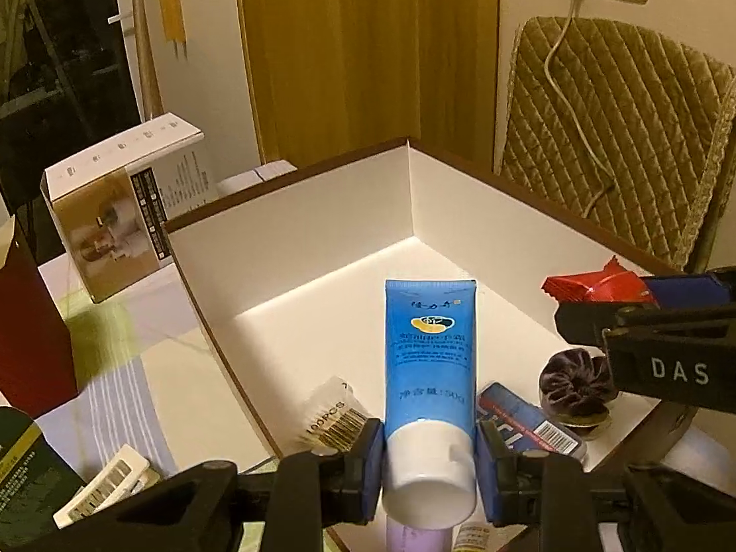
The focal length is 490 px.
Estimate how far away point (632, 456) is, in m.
0.219
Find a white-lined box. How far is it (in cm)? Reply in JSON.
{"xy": [284, 261], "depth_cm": 43.3}
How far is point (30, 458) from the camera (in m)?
0.239
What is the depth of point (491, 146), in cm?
100.3
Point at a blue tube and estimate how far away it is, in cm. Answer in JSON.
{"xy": [430, 354], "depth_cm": 17.1}
